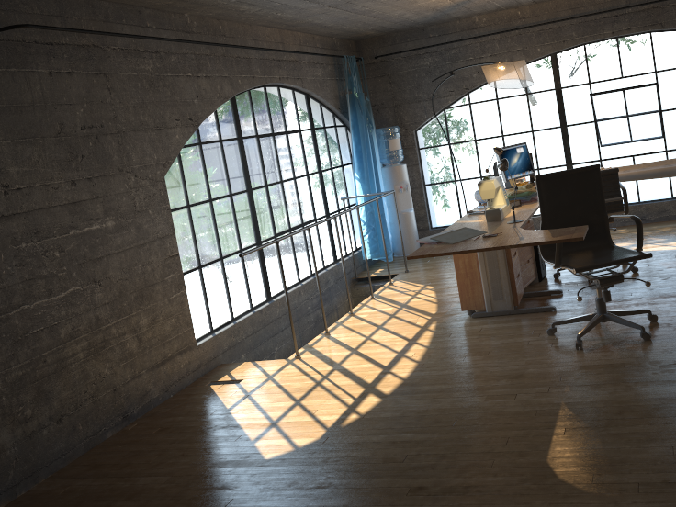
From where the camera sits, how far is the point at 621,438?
3.41 meters

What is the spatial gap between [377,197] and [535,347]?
2.99 meters

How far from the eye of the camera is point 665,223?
8.30 m

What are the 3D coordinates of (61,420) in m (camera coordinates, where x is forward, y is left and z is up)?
(4.39, 1.44, -0.87)

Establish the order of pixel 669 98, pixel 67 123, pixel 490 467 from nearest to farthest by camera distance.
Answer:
pixel 490 467
pixel 67 123
pixel 669 98

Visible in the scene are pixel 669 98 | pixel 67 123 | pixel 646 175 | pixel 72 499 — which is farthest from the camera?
pixel 669 98

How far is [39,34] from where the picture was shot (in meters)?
4.50

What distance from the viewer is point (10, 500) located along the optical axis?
4.03 metres

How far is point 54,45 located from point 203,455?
2.40m

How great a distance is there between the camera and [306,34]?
7.96m

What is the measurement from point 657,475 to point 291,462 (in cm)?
163

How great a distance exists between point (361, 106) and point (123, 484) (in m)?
5.49

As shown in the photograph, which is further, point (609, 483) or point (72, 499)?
point (72, 499)

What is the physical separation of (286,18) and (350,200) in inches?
828

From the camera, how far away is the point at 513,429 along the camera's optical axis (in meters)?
3.73

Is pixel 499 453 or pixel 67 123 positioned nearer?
pixel 499 453

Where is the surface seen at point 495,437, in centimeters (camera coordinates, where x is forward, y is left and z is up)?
(368, -71, -83)

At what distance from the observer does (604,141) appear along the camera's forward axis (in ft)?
68.5

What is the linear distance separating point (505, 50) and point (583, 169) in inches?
160

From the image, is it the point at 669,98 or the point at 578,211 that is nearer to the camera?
the point at 578,211

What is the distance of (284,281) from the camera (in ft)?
18.3

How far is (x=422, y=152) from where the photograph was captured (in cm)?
3124

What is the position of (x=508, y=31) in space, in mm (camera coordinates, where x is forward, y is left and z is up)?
(8501, -1829, 2382)
